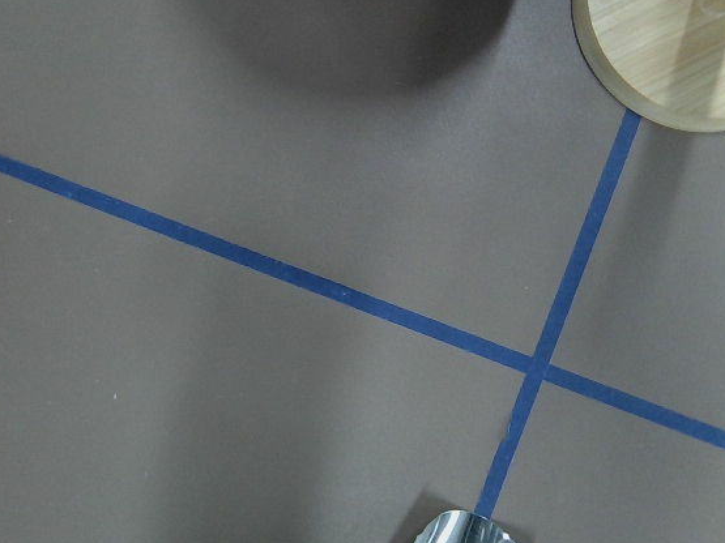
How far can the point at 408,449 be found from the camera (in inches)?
13.54

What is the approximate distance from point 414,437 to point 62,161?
0.26 m

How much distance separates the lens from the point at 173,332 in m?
0.35

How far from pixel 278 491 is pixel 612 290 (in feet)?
0.73

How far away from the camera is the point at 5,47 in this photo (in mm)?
352

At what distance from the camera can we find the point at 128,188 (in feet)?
1.15

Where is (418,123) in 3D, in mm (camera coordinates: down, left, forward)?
(-86, -33, 348)

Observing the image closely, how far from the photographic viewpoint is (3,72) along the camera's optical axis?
1.154 feet

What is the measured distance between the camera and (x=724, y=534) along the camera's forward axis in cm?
34.1

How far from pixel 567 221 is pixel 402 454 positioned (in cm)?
16.3

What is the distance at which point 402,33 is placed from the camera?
1.148 feet

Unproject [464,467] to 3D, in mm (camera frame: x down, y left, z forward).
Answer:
(111, -58, 343)

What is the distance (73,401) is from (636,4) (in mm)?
390

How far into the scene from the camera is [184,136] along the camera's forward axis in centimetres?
34.9

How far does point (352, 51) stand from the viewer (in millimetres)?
350

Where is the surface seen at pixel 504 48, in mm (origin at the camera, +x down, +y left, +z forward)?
(-130, -83, 349)

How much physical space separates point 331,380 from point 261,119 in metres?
0.16

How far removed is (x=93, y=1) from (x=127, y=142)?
87mm
